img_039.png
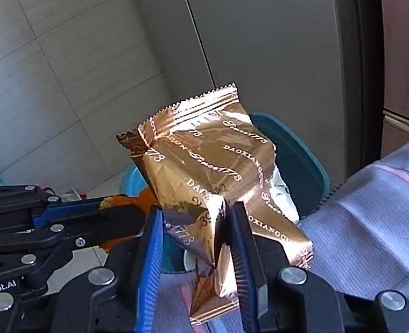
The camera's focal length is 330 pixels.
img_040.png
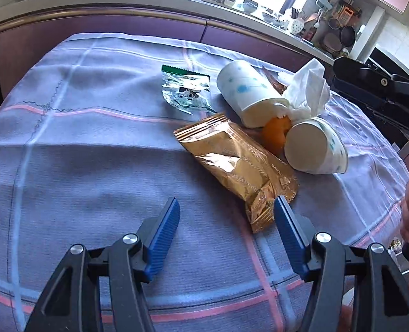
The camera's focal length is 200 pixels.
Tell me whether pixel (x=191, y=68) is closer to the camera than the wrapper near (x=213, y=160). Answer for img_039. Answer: no
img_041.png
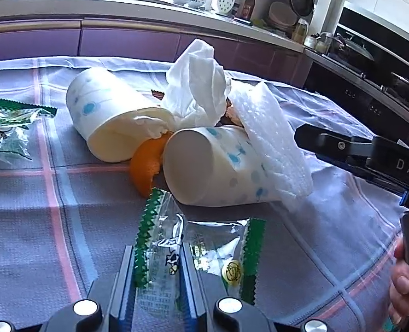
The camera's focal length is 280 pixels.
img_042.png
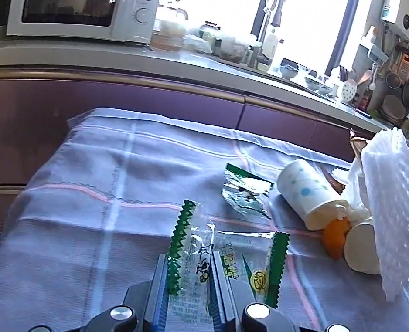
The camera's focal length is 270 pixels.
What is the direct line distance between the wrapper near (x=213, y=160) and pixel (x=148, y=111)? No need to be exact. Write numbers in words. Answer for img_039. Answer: one hundred forty-one centimetres
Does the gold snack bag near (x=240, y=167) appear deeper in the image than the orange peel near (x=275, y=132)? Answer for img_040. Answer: no
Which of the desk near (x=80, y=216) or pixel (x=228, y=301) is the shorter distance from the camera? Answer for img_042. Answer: pixel (x=228, y=301)
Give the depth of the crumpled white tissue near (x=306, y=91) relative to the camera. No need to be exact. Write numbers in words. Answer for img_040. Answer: twenty centimetres
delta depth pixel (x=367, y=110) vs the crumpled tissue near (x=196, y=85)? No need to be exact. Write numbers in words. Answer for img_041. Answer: one hundred twenty-three centimetres
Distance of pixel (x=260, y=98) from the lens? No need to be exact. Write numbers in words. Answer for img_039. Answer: ninety-one centimetres
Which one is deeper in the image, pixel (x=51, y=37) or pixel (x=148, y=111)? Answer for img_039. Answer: pixel (x=148, y=111)
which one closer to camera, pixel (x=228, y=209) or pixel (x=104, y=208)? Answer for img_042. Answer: pixel (x=104, y=208)
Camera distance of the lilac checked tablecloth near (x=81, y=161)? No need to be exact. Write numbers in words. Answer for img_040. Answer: twelve centimetres
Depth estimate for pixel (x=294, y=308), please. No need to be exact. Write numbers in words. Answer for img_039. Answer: seven centimetres
